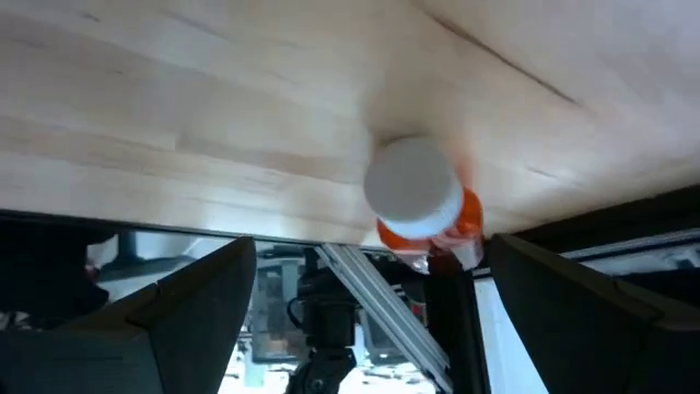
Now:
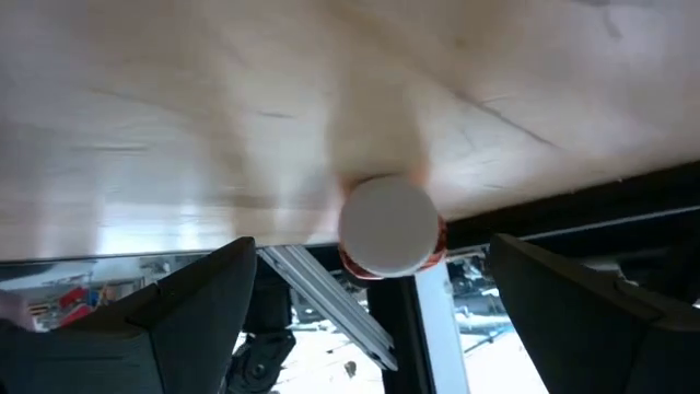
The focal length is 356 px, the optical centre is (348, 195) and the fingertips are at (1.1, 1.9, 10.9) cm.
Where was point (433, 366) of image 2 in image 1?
[492, 391]
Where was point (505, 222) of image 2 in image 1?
[572, 231]
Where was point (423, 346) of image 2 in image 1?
[482, 368]
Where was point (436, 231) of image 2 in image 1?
[457, 202]
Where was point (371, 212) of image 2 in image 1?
[396, 170]
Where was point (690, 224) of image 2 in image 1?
out of view
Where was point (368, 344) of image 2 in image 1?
[421, 359]
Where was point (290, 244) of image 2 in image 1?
[346, 243]
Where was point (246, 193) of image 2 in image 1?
[298, 152]
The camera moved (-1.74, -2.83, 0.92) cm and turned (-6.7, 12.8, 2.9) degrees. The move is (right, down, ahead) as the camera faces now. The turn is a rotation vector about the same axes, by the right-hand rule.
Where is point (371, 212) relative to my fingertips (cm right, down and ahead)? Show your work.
Match in image 1: (396, 170)
Lens distortion: small
Without the rotation = (396, 170) rotated by (6.7, -12.8, -2.9) degrees = (314, 127)
Disparity in y = 127 − 212 = -85 px
Pixels from centre = 127 − 195 = -68 px
Depth = (focal length × move down − pixels from centre × move ahead) ÷ disparity = (356 × (-2.83) − (-68) × 0.92) ÷ (-85) = (-1007.48 − (-62.56)) ÷ (-85) = -944.92 ÷ (-85) = 11.1 cm
Right of the camera = (x − centre x) × depth ÷ focal length = (371 − 348) × 11.1 ÷ 356 = 0.7 cm
Down from the camera = (y − centre y) × depth ÷ focal length = (212 − 195) × 11.1 ÷ 356 = 0.5 cm
From the fingertips = (right, down, depth) − fingertips = (0.7, 0.5, 11.1) − (1.1, 1.9, 10.9) = (-0.4, -1.4, 0.2) cm
Would closing now pinch that exact spot? maybe
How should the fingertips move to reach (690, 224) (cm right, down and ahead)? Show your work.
Match in image 1: out of view, so can't triangulate
Depth ≈ 18.7 cm
Right of the camera ≈ 18.3 cm
Down from the camera ≈ 1.6 cm
From the fingertips = (right, down, depth) − fingertips = (18.3, 1.6, 18.7) − (1.1, 1.9, 10.9) = (17.2, -0.3, 7.8) cm
Would closing now pinch that exact spot? no
